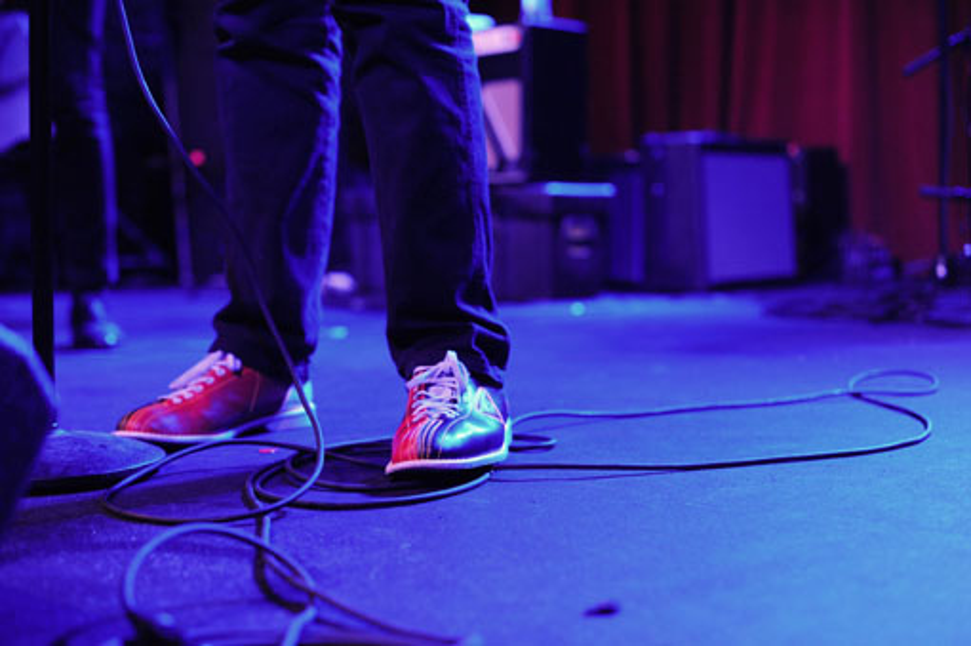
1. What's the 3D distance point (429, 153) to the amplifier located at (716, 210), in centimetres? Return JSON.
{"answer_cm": 228.1}
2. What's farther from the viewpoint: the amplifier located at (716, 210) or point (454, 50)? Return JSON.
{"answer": "amplifier located at (716, 210)"}
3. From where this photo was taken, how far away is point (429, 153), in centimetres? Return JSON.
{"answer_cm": 216.0}
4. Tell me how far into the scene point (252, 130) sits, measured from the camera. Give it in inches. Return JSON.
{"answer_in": 88.6}
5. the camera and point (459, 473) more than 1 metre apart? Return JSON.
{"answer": true}
